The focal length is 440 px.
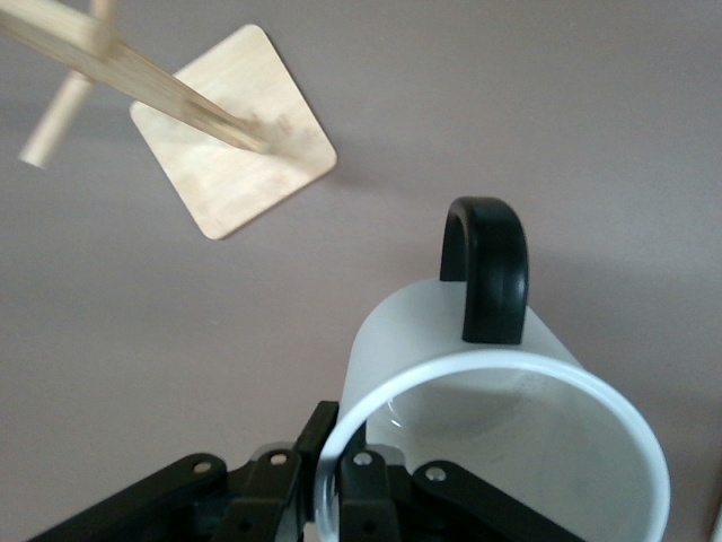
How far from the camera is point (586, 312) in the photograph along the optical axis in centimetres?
45.2

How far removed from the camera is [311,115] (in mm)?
434

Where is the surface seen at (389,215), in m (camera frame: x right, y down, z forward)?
(0.026, -0.062, 0.451)

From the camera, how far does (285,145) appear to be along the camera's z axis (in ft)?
1.439

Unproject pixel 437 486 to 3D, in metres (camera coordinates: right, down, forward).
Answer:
(0.017, 0.051, 0.105)

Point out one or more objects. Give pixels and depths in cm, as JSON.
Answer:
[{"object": "black handle", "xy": [486, 271], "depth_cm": 10.9}]

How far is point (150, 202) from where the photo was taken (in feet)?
1.519

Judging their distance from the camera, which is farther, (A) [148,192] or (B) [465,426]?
(A) [148,192]

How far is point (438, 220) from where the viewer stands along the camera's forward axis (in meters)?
0.449

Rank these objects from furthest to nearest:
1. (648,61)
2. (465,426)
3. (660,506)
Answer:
(648,61) → (465,426) → (660,506)

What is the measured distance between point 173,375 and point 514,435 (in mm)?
412

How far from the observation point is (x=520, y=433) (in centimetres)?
17.9

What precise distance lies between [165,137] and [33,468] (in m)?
0.413

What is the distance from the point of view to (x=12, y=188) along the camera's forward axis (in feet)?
1.541

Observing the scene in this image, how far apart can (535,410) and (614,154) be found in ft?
1.180

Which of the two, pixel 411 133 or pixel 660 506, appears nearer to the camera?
pixel 660 506

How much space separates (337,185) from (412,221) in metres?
0.085

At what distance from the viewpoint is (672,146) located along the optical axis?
0.429 metres
